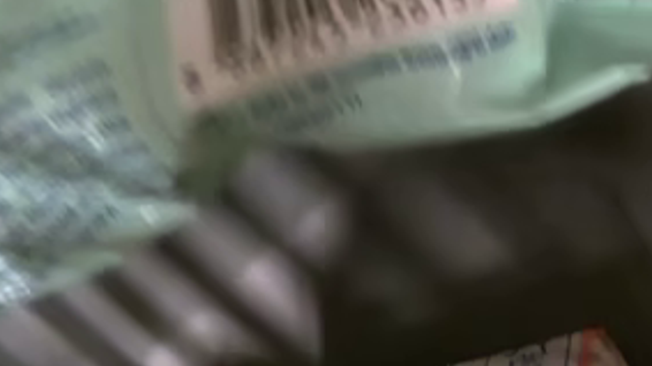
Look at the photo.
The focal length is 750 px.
Prompt: What is the direct line distance between the surface at (590, 3) and the surface at (524, 302)? [centimetres]
Response: approx. 4.1 cm

Prompt: Work out how far the surface at (590, 3) is from the camera's viewpoint. [centimetres]
Response: approx. 6.8 cm

Prompt: Going by depth from the camera, is the surface at (19, 180) the nearer one relative to the surface at (74, 318)? Yes or no?
Response: yes

Prompt: Measure how far the surface at (19, 180) and the surface at (293, 40) are from each other. [centimetres]
Response: approx. 3.0 cm

Prompt: The surface at (293, 40) vs the surface at (220, 281), which is nearer the lens?
Response: the surface at (293, 40)

Prompt: I'd like the distance from the camera to the surface at (524, 302). [centimetres]
Response: approx. 9.3 cm

Prompt: What's the distance to the surface at (496, 141) from the camera position? [centimetres]
Response: approx. 8.5 cm

Prompt: I need the actual distance from the surface at (74, 318) to the surface at (220, 281), not the on-screen one. [centimetres]
Response: approx. 2.4 cm

